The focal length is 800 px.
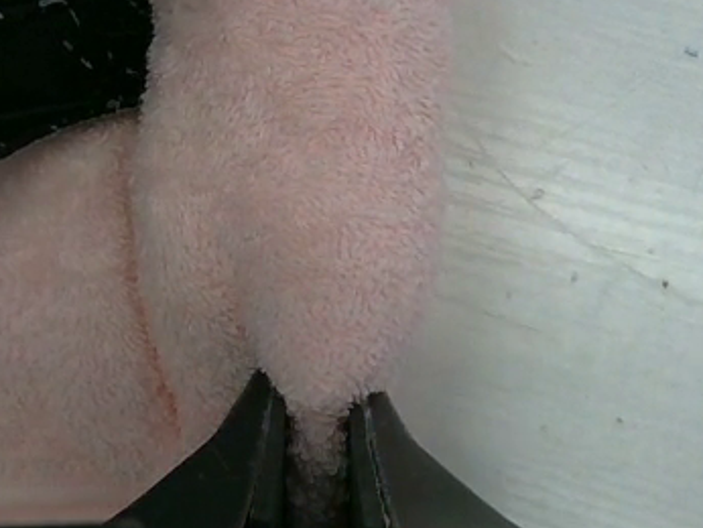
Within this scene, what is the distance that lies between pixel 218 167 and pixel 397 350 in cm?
4.1

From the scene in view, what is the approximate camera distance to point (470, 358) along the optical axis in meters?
0.169

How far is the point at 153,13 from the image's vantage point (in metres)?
0.146

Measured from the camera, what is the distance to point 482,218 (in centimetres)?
17.1

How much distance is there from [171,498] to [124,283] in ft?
0.255

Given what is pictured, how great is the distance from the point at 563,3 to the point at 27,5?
0.352ft

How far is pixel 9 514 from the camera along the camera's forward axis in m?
0.164

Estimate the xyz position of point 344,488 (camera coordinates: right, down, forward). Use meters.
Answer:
(-0.001, 0.035, 0.122)

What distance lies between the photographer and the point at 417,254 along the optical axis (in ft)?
0.422

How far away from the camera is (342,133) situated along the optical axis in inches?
5.04

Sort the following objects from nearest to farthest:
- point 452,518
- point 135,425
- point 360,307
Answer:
point 452,518
point 360,307
point 135,425

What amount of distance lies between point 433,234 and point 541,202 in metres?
0.046

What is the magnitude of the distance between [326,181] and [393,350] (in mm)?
29

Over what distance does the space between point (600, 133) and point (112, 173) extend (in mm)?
101

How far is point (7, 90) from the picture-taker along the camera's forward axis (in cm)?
13.4

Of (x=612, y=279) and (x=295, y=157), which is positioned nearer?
(x=295, y=157)

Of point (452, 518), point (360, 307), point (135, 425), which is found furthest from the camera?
point (135, 425)

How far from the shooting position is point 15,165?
0.160 meters

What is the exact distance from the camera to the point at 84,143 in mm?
159

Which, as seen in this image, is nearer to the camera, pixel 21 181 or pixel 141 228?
pixel 141 228

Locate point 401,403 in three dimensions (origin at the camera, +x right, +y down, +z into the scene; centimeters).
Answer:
(1.0, 3.0, 16.9)

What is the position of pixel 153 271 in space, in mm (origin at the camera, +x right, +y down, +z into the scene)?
(-34, 1, 138)

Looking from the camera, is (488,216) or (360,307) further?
(488,216)
